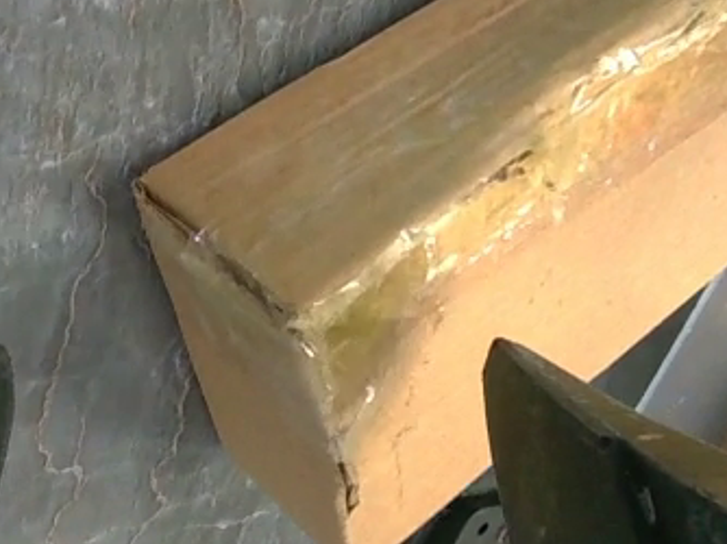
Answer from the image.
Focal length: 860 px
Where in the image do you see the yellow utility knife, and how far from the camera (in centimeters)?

not in this picture

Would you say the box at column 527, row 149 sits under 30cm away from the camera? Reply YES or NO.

YES

